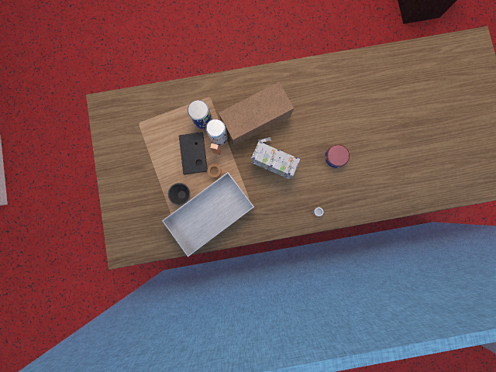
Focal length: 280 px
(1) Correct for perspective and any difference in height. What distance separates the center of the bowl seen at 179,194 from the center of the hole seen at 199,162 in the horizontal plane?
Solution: 5.4 inches
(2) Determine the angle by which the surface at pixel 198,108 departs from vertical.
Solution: 90 degrees
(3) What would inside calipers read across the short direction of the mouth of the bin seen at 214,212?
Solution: 5.9 inches
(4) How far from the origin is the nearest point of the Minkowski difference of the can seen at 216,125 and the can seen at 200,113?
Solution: 0.9 inches
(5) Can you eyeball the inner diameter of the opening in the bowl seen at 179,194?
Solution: 2.9 inches
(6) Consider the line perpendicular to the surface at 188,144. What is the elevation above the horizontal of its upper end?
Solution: 90 degrees
